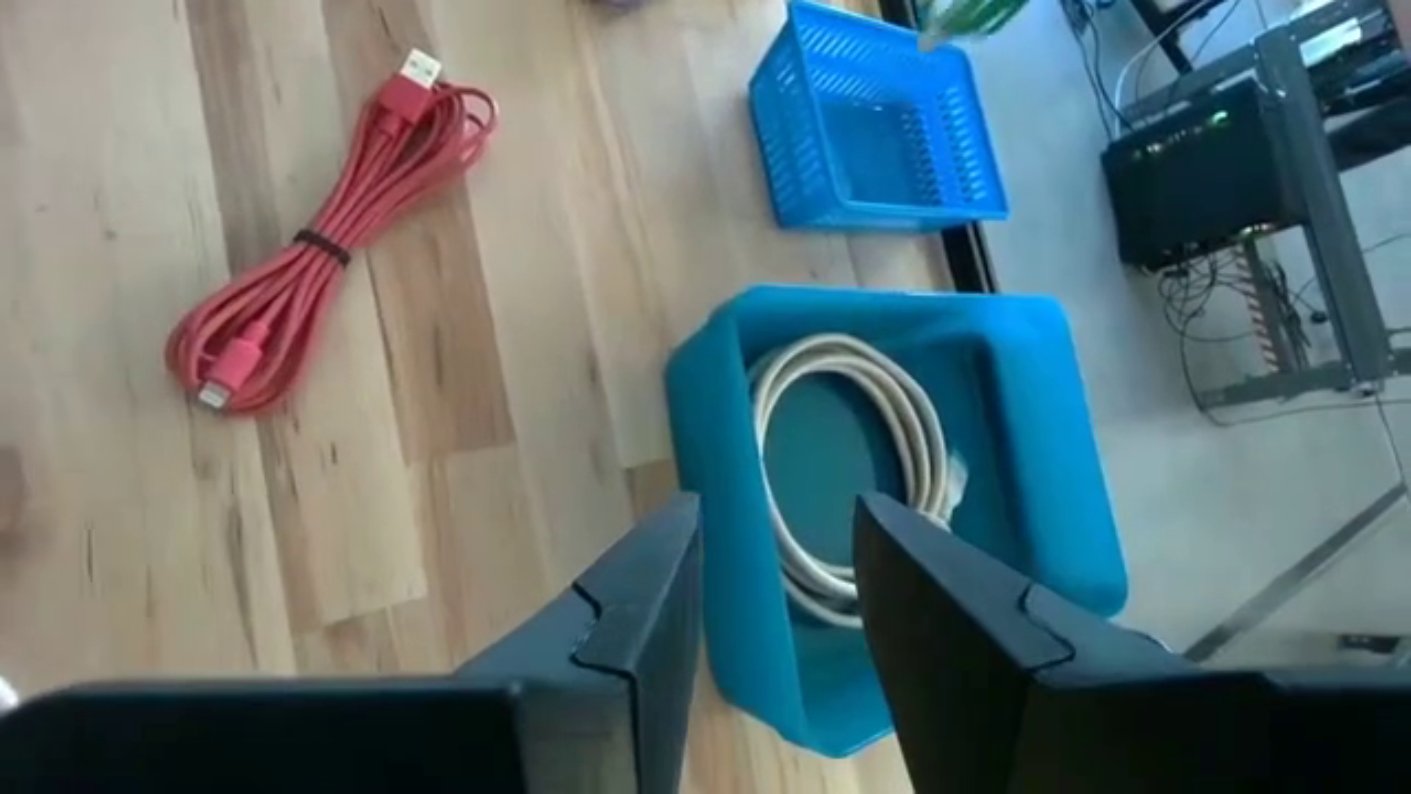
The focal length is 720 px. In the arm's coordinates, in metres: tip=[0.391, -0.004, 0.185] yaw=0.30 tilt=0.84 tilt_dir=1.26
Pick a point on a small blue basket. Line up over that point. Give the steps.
Small blue basket: pixel (865, 102)
Spot straight below the gripper: (467, 572)
Error right in the image ≈ 0.211 m
Error up in the image ≈ 0.294 m
Image right, in the arm's axes = (cos(yaw), sin(yaw)) = (cos(0.30), sin(0.30)) = (0.955, 0.296)
Image up, in the arm's axes = (-sin(yaw), cos(yaw)) = (-0.296, 0.955)
Move = error right · image right + error up · image up = 0.211 · (0.955, 0.296) + 0.294 · (-0.296, 0.955) = (0.114, 0.343) m
Target = tip + move = (0.391, -0.004) + (0.114, 0.343) = (0.505, 0.339) m
Length of the move = √(0.114² + 0.343²) = 0.361 m
Lined up already (within 0.02 m)? 0.361 ≥ 0.02, so no
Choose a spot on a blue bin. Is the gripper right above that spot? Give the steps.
Blue bin: pixel (982, 345)
Spot straight below the gripper: (467, 572)
Error right in the image ≈ 0.297 m
Error up in the image ≈ 0.147 m
Image right, in the arm's axes = (cos(yaw), sin(yaw)) = (cos(0.30), sin(0.30)) = (0.955, 0.296)
Image up, in the arm's axes = (-sin(yaw), cos(yaw)) = (-0.296, 0.955)
Move = error right · image right + error up · image up = 0.297 · (0.955, 0.296) + 0.147 · (-0.296, 0.955) = (0.240, 0.228) m
Target = tip + move = (0.391, -0.004) + (0.240, 0.228) = (0.631, 0.224) m
Length of the move = √(0.240² + 0.228²) = 0.331 m
Lined up (within 0.02 m)? 0.331 ≥ 0.02, so no
